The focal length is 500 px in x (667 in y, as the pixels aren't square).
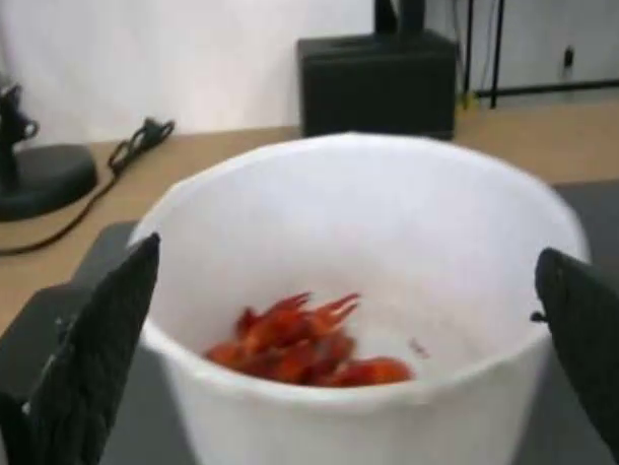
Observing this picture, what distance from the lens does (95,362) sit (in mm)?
96

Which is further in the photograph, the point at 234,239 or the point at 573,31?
the point at 573,31

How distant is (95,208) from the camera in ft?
1.884

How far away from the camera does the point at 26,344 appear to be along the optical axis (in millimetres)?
86

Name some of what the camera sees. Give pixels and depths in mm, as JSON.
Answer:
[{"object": "white round bowl", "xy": [358, 346], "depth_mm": 328}]

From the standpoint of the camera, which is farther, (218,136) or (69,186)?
(218,136)

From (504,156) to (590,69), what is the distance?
3064 millimetres

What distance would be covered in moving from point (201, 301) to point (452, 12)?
9.698 ft

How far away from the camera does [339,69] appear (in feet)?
2.058

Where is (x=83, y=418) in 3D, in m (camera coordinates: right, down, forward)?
(-0.042, 0.026, 0.091)

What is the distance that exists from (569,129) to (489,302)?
48.2 cm

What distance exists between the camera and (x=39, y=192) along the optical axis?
56.9 centimetres

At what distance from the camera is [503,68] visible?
3.117 meters

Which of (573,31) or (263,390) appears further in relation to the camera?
(573,31)

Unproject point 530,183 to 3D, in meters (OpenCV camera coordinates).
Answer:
(0.125, -0.021, 0.280)

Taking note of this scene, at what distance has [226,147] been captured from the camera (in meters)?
0.710

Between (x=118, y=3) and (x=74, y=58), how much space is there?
0.306 feet

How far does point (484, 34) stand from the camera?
9.815 ft
